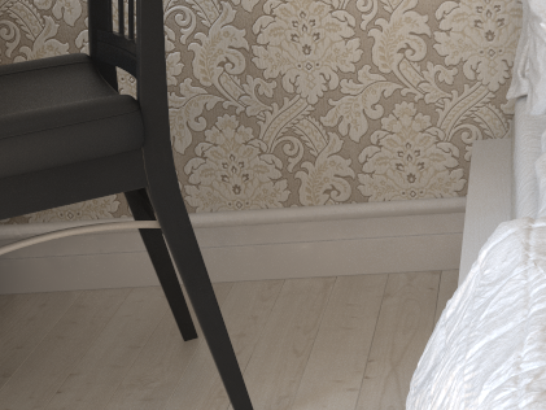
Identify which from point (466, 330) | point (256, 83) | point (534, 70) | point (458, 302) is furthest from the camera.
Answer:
point (256, 83)

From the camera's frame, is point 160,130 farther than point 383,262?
No

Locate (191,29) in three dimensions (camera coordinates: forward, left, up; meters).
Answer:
(2.34, 0.16, 0.36)

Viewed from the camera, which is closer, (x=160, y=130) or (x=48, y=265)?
(x=160, y=130)

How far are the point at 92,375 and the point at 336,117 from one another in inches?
27.0

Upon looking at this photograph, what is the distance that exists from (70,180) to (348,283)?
2.82 ft

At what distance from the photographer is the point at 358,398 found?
1.96 m

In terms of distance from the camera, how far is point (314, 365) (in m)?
2.10

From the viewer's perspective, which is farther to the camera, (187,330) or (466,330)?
(187,330)

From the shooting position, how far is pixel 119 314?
2.44m

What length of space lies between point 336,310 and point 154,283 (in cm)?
45

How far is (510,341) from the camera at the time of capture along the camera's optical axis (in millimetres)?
997

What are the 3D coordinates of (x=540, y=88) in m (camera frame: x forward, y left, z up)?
(1.88, -0.45, 0.19)

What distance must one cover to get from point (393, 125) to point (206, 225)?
0.46 meters

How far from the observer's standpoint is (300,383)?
2046mm

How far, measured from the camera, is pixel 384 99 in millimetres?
2311

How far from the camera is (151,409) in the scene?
6.70ft

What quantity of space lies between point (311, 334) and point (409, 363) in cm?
24

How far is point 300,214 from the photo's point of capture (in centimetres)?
242

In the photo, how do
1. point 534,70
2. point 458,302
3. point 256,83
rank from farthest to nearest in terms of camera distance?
point 256,83, point 534,70, point 458,302

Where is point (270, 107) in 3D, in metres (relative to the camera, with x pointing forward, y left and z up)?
(2.37, 0.00, 0.20)

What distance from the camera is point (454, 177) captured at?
234 cm

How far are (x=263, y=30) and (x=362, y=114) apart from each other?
0.86 ft
